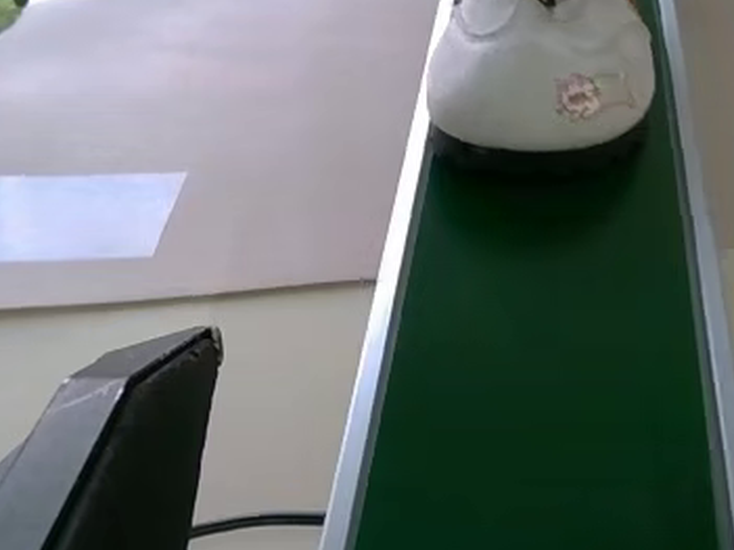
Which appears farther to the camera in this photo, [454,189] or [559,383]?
[454,189]

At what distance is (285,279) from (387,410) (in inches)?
6.50

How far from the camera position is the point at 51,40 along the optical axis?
498mm

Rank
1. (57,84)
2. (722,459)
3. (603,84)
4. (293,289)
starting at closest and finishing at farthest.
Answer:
1. (722,459)
2. (603,84)
3. (293,289)
4. (57,84)

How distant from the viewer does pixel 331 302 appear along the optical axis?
33.2 cm

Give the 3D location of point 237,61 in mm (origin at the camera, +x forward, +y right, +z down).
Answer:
(458, -69, -115)

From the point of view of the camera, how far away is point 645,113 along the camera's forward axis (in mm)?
239

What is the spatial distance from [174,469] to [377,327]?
0.403 feet

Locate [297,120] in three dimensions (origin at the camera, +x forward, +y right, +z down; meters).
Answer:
(0.417, -0.033, -0.076)

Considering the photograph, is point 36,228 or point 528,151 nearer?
point 528,151

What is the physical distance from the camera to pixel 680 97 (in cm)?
26.0

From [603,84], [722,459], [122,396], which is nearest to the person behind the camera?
[122,396]

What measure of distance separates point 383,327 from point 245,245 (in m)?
0.166

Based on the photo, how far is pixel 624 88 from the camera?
23.2cm

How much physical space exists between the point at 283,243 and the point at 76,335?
0.300 feet

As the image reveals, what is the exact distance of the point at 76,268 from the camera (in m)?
0.362

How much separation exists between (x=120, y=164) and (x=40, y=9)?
7.15 inches

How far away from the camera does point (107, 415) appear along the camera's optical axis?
0.075 meters

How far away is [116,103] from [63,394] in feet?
1.282

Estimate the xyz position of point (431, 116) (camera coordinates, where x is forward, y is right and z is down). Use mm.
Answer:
(253, 20, -48)

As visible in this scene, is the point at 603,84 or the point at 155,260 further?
the point at 155,260

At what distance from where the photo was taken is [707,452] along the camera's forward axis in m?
0.159

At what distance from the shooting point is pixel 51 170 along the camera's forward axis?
410 millimetres
